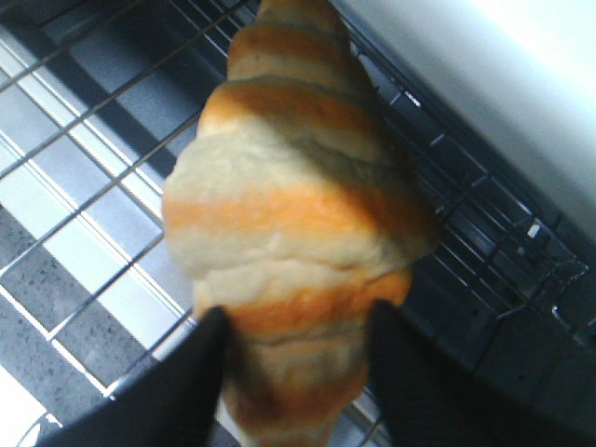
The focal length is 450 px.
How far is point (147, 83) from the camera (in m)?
0.21
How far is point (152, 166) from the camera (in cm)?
19.7
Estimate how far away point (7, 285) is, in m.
0.19
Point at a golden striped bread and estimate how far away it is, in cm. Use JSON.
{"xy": [299, 219], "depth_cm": 10.8}
